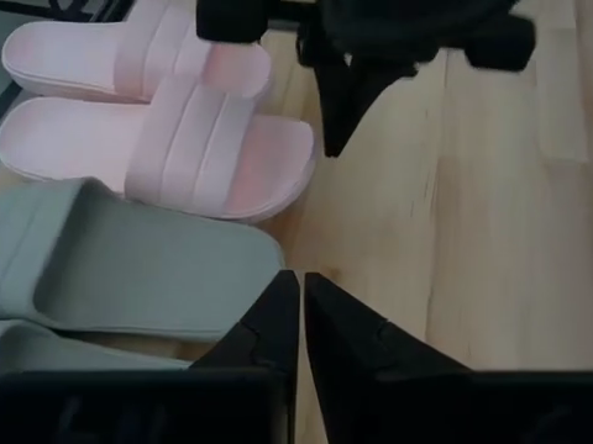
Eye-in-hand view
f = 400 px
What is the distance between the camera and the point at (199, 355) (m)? 0.240 metres
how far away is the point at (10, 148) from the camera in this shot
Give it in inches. 11.6 inches
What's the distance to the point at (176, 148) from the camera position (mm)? 270 millimetres
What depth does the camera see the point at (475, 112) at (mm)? 422 millimetres
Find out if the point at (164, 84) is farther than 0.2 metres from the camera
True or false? true
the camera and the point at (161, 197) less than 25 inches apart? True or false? true
